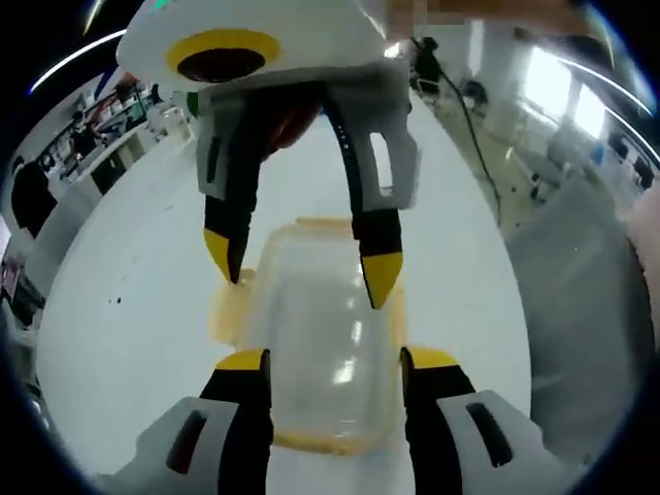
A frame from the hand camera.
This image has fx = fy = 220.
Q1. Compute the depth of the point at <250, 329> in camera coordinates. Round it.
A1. Approx. 21 centimeters

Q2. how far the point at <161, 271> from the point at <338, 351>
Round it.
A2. Approx. 28 centimeters

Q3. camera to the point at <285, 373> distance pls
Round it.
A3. Approx. 18 centimeters

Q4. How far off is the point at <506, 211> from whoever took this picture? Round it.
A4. Approx. 148 centimeters

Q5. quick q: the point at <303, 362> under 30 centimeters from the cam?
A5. Yes

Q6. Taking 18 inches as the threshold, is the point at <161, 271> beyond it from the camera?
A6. No

